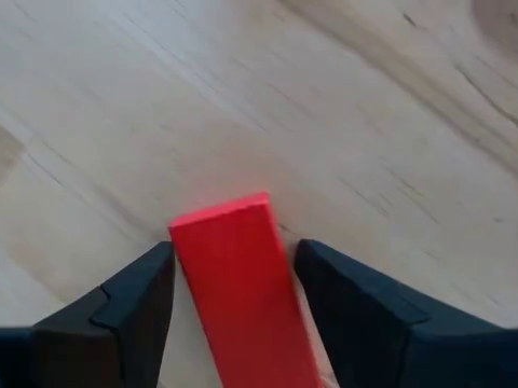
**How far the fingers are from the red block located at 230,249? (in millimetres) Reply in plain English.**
The gap between the jaw tips and the red block located at 230,249 is about 14 mm.

